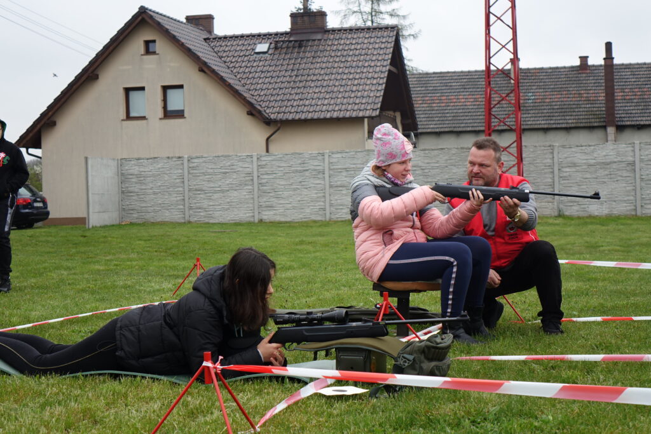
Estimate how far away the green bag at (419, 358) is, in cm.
412.1
